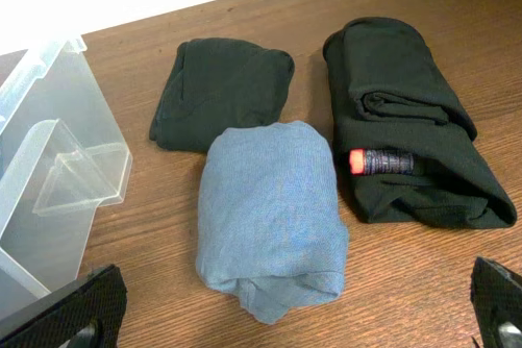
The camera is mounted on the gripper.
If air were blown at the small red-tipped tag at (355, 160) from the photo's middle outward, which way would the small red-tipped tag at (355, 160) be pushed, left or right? right
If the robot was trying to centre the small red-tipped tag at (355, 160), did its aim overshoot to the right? no
